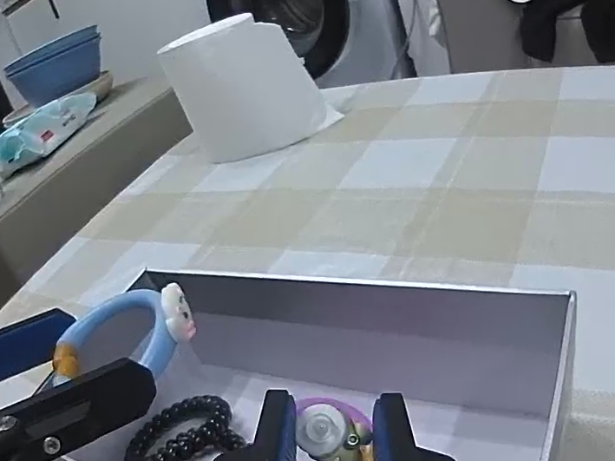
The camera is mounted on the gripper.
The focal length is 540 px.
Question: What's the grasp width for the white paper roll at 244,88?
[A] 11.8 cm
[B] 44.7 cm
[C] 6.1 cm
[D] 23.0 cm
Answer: A

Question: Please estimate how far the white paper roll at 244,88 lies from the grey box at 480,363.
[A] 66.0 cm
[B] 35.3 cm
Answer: B

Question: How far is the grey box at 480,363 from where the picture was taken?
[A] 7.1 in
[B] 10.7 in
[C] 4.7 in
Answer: A

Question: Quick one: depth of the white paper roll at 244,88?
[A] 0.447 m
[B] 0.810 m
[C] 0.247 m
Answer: A

